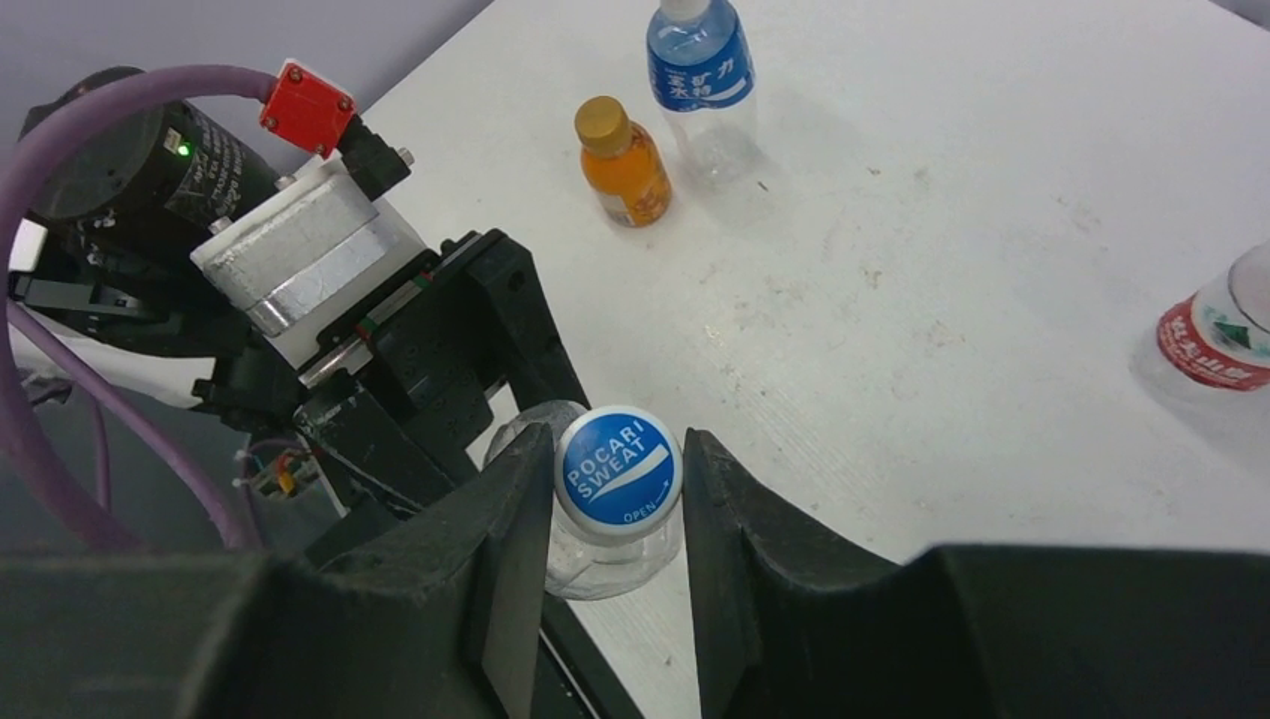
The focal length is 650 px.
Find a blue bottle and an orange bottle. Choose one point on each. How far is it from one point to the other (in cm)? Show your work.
Blue bottle: at (698, 51), depth: about 42.4 cm
Orange bottle: at (623, 171), depth: about 51.5 cm
Gap in the image plane: about 7.3 cm
Depth gap = 51.5 - 42.4 = 9.1 cm
Straight-line distance = sqrt(gap in the image plane^2 + depth gap^2) = sqrt(7.3^2 + 9.1^2) = 11.7 cm
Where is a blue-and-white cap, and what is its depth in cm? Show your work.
Position in the image: (619, 460)
Edge pixels: (614, 537), (623, 407)
Span in pixels = sqrt((623 - 614)^2 + (537 - 407)^2) = 130 px
Physical span: about 2.7 cm
Depth = focal length * physical span / span in pixels = 650 * 2.7 / 130 = 13.5 cm
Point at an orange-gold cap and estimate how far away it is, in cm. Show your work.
Position in the image: (601, 123)
Edge pixels: (590, 101), (616, 153)
Span in pixels = sqrt((616 - 590)^2 + (153 - 101)^2) = 58 px
Physical span: about 4.4 cm
Depth = focal length * physical span / span in pixels = 650 * 4.4 / 58 = 49.3 cm
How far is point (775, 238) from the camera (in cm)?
55.1
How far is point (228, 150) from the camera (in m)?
0.22
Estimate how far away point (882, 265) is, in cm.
52.0
